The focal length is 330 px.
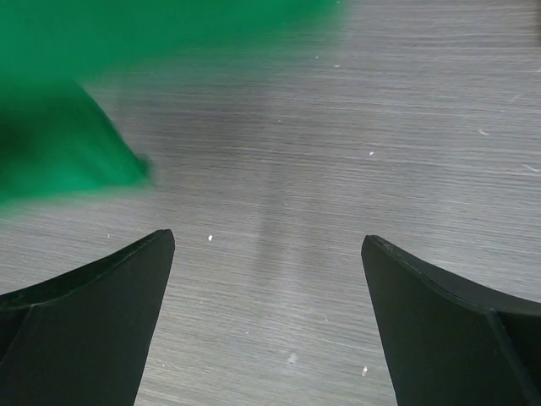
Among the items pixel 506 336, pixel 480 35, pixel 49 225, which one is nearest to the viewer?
pixel 506 336

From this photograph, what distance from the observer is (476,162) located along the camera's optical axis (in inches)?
11.19

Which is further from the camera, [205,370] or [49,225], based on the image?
[49,225]

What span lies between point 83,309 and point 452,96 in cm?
32.0

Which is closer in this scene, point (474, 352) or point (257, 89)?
point (474, 352)

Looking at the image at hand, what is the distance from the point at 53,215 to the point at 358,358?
13.74 inches

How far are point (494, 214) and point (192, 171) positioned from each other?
0.279m

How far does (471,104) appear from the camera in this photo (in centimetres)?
28.9

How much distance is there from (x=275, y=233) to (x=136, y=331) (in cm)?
20.9

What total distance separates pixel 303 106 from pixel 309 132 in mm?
26

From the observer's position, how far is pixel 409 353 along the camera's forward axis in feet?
0.326

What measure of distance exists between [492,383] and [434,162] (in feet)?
0.841

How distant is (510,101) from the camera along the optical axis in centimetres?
28.3

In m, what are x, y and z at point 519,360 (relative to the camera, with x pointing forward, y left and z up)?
(0.057, -0.043, -0.028)

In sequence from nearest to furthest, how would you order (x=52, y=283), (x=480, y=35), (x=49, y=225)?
1. (x=52, y=283)
2. (x=480, y=35)
3. (x=49, y=225)

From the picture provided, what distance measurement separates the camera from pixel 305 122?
0.316 m

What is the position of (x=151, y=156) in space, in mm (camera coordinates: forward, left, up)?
(345, 125, 48)

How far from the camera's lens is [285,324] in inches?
12.05

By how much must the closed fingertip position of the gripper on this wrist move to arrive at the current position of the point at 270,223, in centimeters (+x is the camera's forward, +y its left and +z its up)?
(16.6, -0.1, -0.2)

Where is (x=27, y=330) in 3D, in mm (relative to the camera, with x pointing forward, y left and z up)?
(62, 46, -24)

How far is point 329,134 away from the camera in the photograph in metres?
0.311

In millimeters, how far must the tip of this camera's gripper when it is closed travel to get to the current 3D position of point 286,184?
170

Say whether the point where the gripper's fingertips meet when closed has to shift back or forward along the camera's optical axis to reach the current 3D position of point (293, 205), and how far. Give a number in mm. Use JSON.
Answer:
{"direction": "forward", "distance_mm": 163}

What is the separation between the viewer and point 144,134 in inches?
13.71

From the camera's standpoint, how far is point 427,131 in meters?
0.294

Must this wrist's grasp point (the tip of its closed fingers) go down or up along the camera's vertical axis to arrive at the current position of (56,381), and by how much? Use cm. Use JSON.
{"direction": "down", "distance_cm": 2.2}
